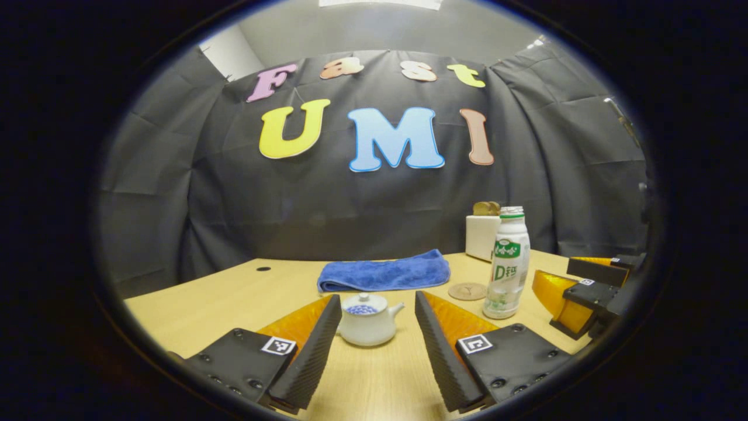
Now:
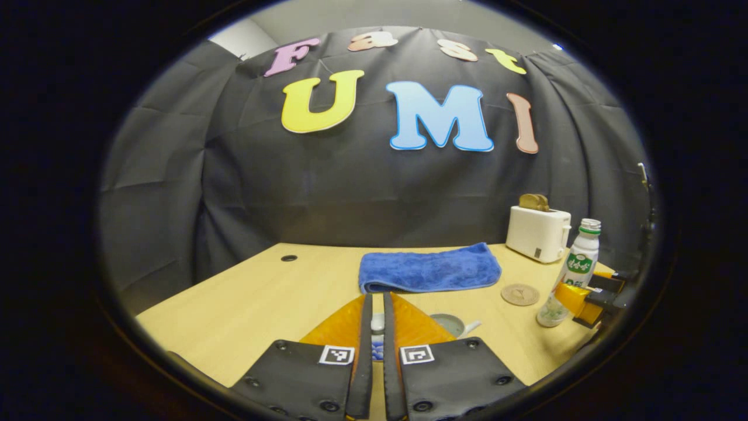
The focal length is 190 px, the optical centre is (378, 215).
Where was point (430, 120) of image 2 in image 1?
[385, 143]
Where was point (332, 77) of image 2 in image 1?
[303, 106]
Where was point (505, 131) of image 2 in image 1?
[458, 146]
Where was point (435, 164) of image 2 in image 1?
[390, 183]
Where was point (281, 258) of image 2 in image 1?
[256, 269]
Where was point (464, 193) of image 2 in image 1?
[419, 207]
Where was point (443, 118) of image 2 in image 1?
[396, 140]
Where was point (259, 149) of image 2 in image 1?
[240, 172]
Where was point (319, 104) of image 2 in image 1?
[291, 132]
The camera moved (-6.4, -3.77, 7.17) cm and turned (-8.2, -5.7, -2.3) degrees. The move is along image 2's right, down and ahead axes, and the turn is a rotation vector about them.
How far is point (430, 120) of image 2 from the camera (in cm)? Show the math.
Match in image 1: (385, 143)
Lens distortion: too large to triangulate
Depth by eye ~ 51.6 cm
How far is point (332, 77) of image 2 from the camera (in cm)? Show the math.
Match in image 1: (303, 106)
Lens distortion: too large to triangulate
Depth by eye ~ 51.0 cm
